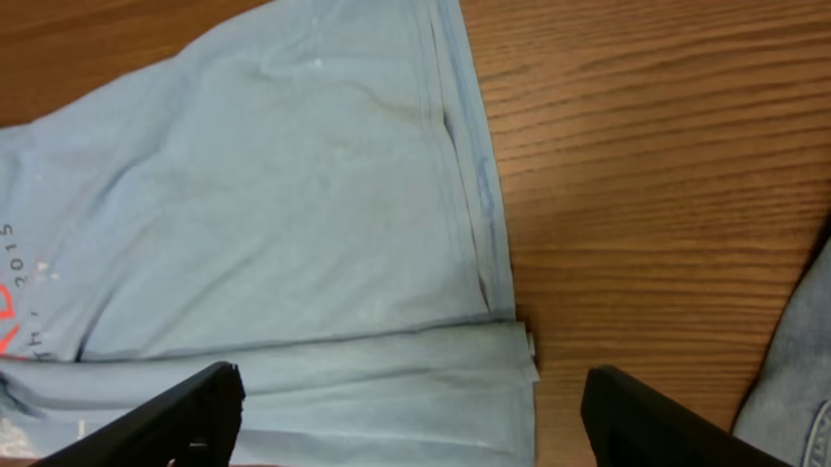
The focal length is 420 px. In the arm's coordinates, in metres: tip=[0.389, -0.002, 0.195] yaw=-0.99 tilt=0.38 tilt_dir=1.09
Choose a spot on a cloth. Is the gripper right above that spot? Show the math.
Cloth: at (252, 219)
Going straight down, the gripper lands at: (469, 253)
Gap right in the picture ≈ -0.168 m
Gap up in the picture ≈ 0.021 m
Picture right, in the arm's axes = (cos(yaw), sin(yaw)) = (cos(-0.99), sin(-0.99)) = (0.549, -0.836)
Picture up, in the arm's axes = (-sin(yaw), cos(yaw)) = (0.836, 0.549)
Move = gap right · picture right + gap up · picture up = -0.168 · (0.549, -0.836) + 0.021 · (0.836, 0.549) = (-0.075, 0.152) m
Goal = tip + move = (0.389, -0.002) + (-0.075, 0.152) = (0.314, 0.150) m
Distance to move = √((-0.075)² + 0.152²) = 0.169 m
Lined up (within 0.02 m)? 0.169 ≥ 0.02, so no
